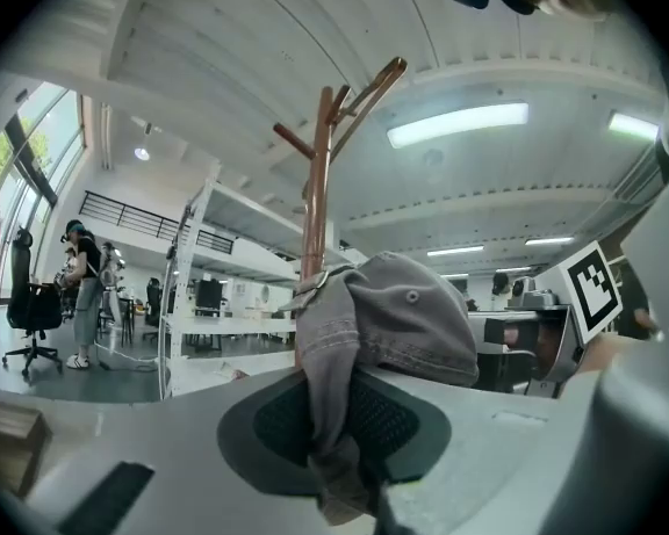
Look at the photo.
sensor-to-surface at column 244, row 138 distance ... 1.63m
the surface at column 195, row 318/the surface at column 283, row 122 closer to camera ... The surface at column 195, row 318
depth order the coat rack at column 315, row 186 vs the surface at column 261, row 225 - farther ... The surface at column 261, row 225
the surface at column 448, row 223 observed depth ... 3.15m
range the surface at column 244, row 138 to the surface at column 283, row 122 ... 0.52m
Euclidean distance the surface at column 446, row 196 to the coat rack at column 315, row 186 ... 3.03m
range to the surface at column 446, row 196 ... 2.45m
